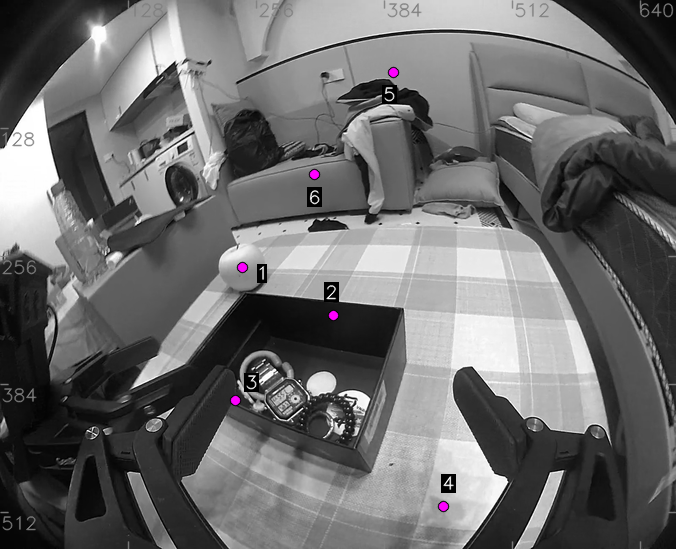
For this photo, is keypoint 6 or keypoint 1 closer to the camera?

Keypoint 1 is in front.

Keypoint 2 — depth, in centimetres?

23.7 cm.

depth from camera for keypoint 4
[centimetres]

Somewhere near 13.3 cm.

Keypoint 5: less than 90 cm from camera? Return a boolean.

false

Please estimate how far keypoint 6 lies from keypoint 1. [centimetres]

approx 108.6 cm

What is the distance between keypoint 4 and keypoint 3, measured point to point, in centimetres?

I get 22.1 cm.

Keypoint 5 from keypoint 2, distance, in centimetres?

Close to 189.7 cm.

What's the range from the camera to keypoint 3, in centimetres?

It's roughly 24.3 cm from the lens.

